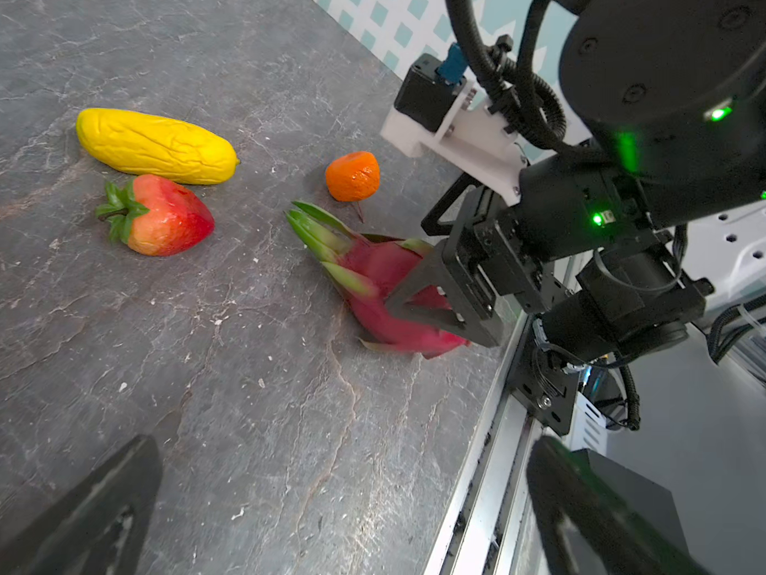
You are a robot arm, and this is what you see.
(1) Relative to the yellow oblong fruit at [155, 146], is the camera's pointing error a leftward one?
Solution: No
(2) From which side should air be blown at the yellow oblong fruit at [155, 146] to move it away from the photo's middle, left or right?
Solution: Right
